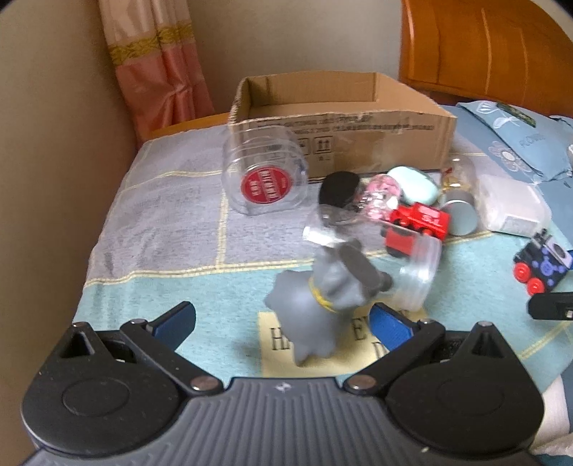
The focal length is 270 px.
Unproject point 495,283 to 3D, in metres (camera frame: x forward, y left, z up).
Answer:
(0.180, -0.186, -0.043)

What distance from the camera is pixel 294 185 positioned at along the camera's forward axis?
0.24 metres

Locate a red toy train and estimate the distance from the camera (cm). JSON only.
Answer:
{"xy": [419, 219], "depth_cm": 20.0}

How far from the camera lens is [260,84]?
0.42 meters

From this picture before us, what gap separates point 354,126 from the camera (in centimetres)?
24.5

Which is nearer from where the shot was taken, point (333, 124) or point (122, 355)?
point (122, 355)

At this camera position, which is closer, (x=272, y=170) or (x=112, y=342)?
(x=112, y=342)

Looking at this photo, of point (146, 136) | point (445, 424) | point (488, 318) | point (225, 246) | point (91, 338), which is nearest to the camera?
point (445, 424)

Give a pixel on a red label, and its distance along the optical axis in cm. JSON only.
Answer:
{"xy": [263, 179], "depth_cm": 22.5}

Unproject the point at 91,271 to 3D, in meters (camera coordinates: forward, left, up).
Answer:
(0.214, 0.195, -0.037)

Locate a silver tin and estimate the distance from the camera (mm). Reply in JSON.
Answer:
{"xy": [460, 212], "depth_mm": 201}

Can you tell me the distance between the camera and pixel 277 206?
261 millimetres

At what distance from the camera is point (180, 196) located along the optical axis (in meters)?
0.28

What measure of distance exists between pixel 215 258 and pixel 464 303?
0.21 metres

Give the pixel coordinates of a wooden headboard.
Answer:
(476, 43)

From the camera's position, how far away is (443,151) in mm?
270

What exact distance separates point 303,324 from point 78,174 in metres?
0.57

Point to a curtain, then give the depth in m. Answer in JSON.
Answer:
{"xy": [161, 68], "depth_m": 0.533}

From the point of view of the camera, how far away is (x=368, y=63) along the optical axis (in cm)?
84.4

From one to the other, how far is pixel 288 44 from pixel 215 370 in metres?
1.00

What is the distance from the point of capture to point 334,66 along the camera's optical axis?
858mm

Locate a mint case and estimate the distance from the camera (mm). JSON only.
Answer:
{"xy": [415, 185], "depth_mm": 246}

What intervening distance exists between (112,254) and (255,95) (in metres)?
0.35
